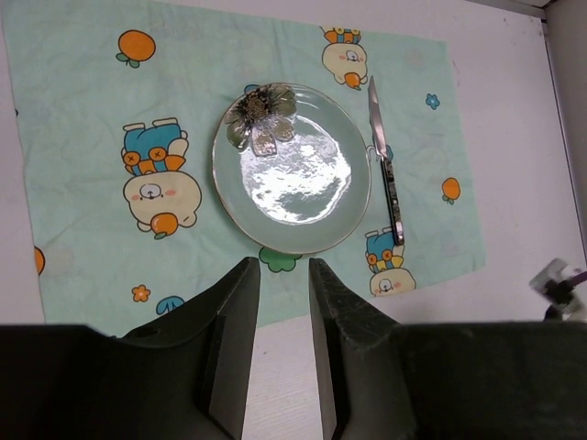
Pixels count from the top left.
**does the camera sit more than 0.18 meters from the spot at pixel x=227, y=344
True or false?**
false

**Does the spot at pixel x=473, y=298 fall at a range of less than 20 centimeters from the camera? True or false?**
false

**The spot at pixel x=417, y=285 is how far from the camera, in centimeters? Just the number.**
48.5

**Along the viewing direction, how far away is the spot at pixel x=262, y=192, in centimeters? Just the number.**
40.0

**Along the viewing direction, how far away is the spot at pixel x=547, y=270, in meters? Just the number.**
0.328

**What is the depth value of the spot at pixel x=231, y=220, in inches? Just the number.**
15.2

